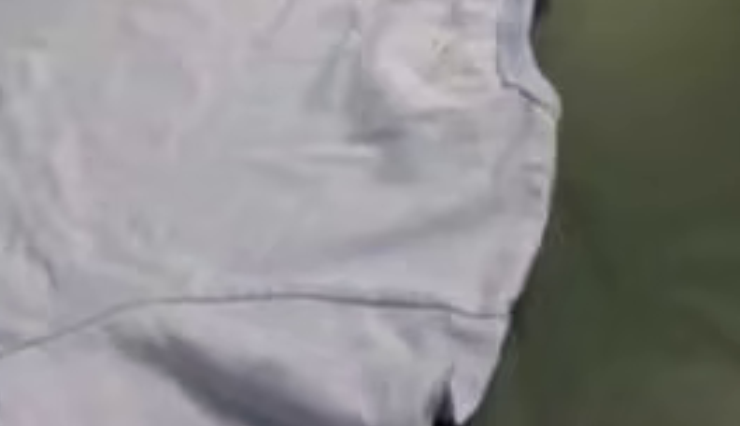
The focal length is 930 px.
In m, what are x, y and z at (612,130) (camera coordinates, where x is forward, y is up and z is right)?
(0.378, 0.034, 0.099)

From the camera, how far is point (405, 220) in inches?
13.82

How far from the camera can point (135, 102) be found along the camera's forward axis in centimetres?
43.6

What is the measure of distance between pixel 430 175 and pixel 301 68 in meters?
0.104

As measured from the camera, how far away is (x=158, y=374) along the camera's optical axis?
307 millimetres

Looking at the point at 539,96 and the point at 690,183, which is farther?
the point at 539,96

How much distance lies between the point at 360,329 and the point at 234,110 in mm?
154

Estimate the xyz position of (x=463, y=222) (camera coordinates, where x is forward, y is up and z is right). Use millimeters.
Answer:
(347, -4, 35)

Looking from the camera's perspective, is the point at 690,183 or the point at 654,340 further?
the point at 690,183

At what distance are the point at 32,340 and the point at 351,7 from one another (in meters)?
0.237

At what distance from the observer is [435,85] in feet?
1.353

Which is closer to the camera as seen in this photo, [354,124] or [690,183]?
[690,183]

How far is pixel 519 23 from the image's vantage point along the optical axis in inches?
17.38

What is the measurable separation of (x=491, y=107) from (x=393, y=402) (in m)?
0.161

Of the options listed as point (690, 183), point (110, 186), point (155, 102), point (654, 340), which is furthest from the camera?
point (155, 102)

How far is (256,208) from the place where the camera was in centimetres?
36.8

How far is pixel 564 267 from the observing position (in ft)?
1.076

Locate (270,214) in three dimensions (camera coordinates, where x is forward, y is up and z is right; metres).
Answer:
(0.364, -0.001, -0.039)

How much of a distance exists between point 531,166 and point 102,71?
0.224 m

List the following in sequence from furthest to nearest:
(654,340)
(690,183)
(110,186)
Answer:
(110,186) > (690,183) > (654,340)

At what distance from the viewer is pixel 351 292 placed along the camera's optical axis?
323mm

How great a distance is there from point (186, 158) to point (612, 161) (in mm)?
178

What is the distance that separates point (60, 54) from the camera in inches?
18.72
